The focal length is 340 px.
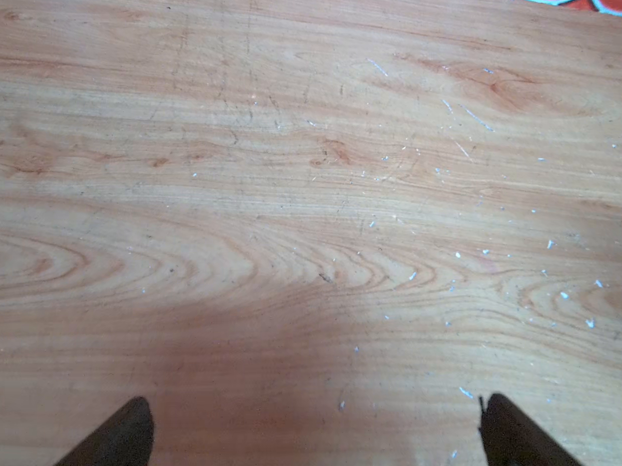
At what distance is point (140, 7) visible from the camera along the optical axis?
0.28 metres

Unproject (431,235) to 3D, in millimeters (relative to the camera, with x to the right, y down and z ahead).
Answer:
(73, 1, 200)

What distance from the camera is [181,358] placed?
0.16m

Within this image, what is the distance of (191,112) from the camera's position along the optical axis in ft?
0.75

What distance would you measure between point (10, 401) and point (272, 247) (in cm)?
12.6

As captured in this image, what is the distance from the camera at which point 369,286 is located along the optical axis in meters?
0.18

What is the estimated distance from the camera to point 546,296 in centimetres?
18.9

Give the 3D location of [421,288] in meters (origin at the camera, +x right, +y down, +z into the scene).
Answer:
(0.061, 0.028, 0.184)

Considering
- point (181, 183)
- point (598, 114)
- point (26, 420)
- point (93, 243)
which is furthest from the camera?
point (598, 114)

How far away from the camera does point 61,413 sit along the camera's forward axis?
0.467ft

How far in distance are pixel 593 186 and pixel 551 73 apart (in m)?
0.12

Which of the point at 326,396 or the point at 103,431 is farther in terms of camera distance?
the point at 326,396

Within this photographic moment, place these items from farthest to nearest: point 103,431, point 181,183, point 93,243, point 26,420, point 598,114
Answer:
point 598,114 → point 181,183 → point 93,243 → point 26,420 → point 103,431

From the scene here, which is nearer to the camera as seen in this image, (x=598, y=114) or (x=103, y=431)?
(x=103, y=431)

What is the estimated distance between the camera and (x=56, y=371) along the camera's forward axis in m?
0.15

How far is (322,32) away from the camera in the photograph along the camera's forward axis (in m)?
0.29

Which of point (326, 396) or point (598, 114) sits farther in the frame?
point (598, 114)

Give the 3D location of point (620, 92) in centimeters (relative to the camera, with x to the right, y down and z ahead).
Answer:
(27.9, -11.8, 29.5)

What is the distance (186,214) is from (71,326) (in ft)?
0.24

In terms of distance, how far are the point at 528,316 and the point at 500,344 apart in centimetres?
2.5

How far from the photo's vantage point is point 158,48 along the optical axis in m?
0.26

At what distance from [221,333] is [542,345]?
164 millimetres

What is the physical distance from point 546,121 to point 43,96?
0.37 m
